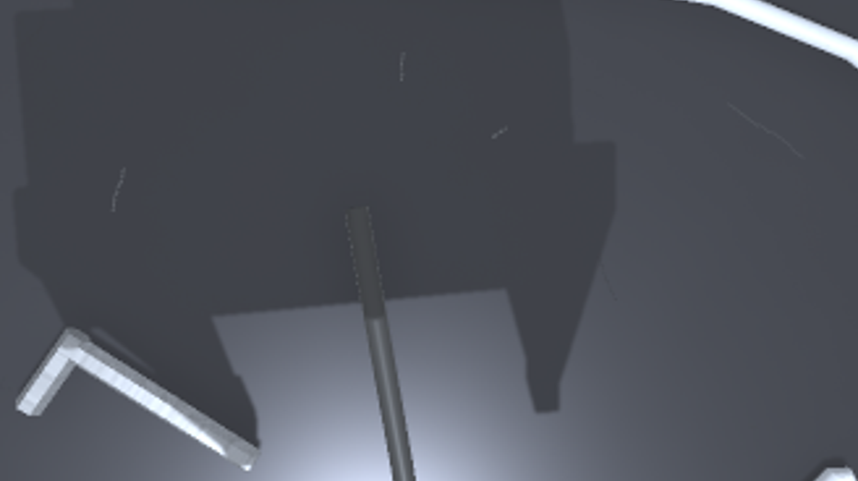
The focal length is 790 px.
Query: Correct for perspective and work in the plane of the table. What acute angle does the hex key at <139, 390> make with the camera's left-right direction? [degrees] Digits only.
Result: 36
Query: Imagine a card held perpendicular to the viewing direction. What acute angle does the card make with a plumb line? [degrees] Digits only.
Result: 82
